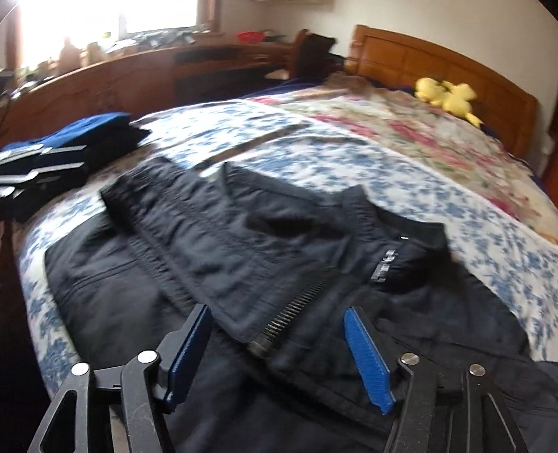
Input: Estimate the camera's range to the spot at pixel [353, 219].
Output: 31.0 cm
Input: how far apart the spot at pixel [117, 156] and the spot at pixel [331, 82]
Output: 128.2 cm
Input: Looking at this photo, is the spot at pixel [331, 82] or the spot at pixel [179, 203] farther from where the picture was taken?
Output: the spot at pixel [331, 82]
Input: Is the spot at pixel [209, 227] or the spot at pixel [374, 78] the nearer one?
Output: the spot at pixel [209, 227]
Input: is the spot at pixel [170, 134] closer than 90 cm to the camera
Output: yes
